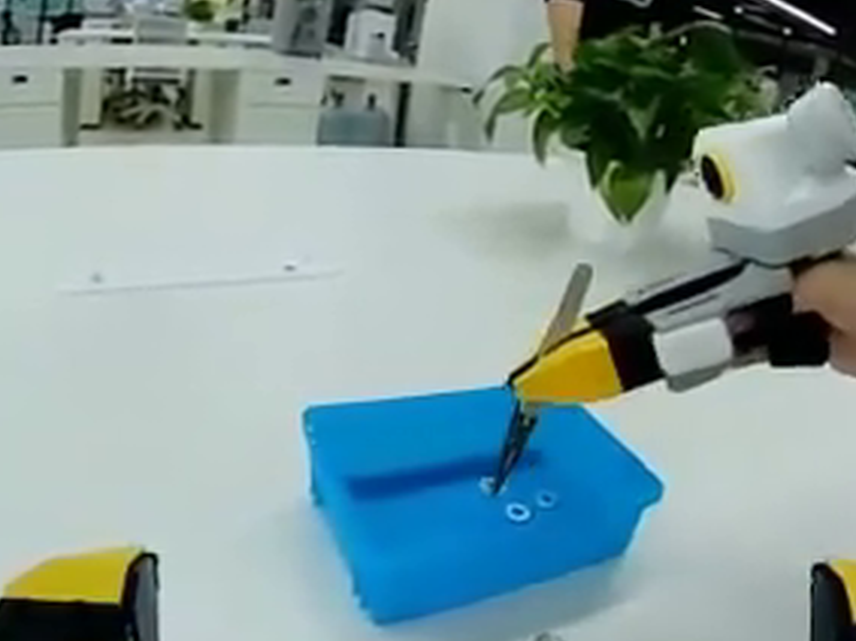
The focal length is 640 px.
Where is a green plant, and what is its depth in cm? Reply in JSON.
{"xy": [642, 92], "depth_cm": 74.1}
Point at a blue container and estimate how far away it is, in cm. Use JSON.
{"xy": [400, 467], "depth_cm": 36.5}
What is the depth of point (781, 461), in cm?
44.8
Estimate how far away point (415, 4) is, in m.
4.886
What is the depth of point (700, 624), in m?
0.287
